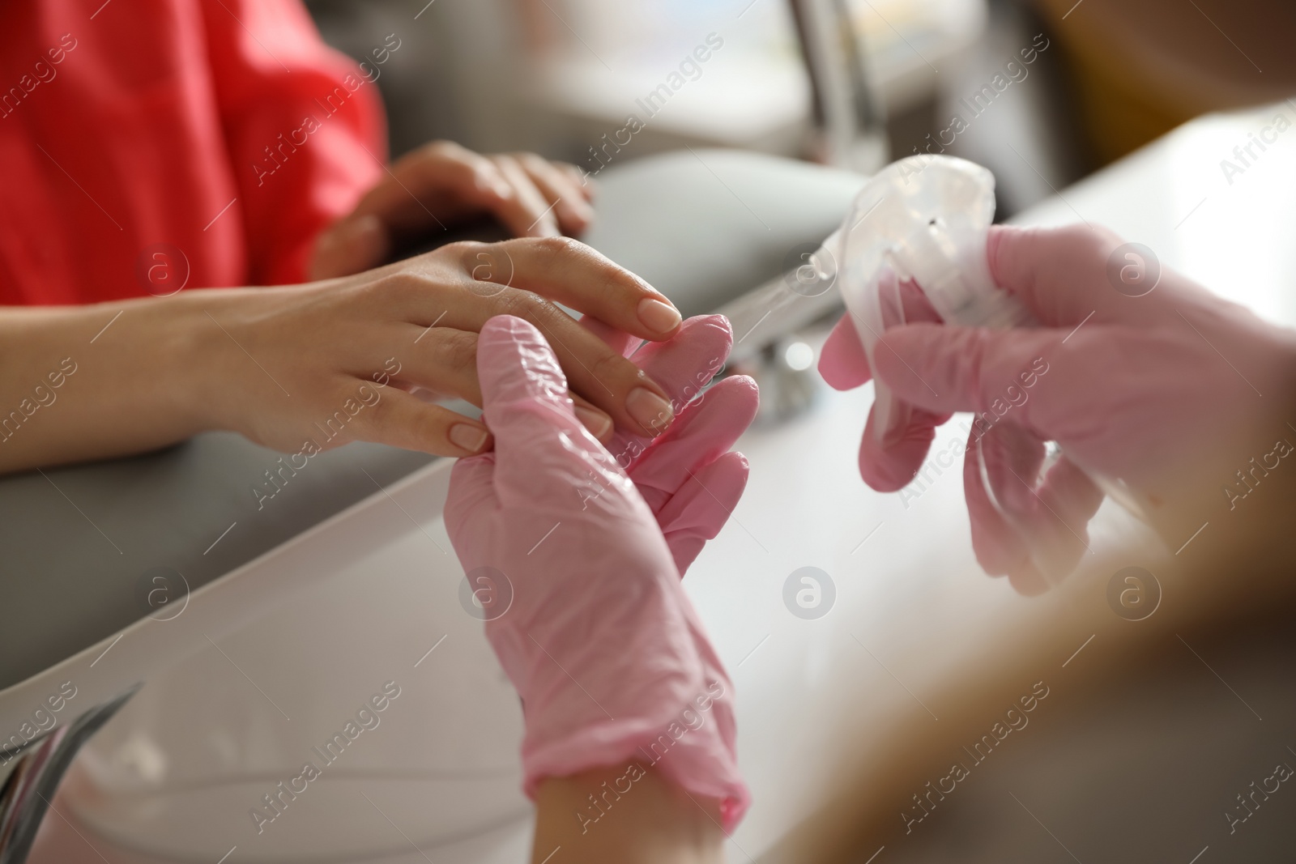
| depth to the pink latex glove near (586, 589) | 33 centimeters |
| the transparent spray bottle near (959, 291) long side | 16 centimeters |
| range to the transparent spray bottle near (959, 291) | 43 centimeters |
